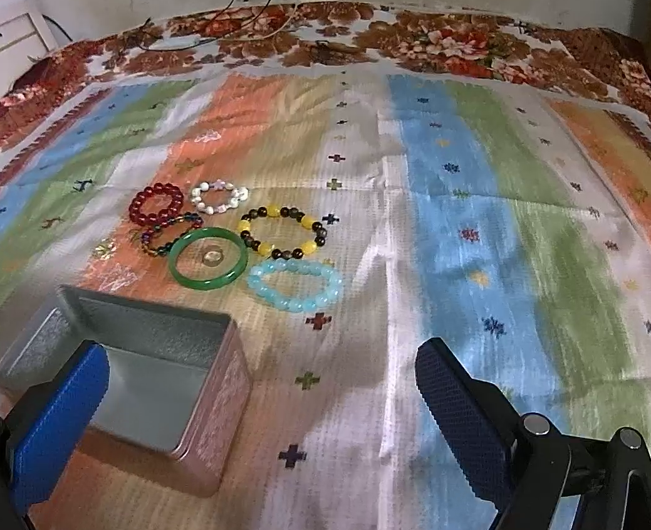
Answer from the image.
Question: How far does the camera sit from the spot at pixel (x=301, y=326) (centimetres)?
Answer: The camera is 29.4 cm from the spot at pixel (x=301, y=326).

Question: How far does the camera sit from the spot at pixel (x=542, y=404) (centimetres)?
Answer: The camera is 23.7 cm from the spot at pixel (x=542, y=404).

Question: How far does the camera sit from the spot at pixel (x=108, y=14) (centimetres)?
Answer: The camera is 92.8 cm from the spot at pixel (x=108, y=14).

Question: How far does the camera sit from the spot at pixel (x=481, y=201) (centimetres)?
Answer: The camera is 40.3 cm from the spot at pixel (x=481, y=201).

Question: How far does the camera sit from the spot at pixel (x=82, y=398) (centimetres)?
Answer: The camera is 8.2 cm from the spot at pixel (x=82, y=398).

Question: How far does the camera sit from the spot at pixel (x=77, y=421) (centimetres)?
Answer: The camera is 7.8 cm from the spot at pixel (x=77, y=421).

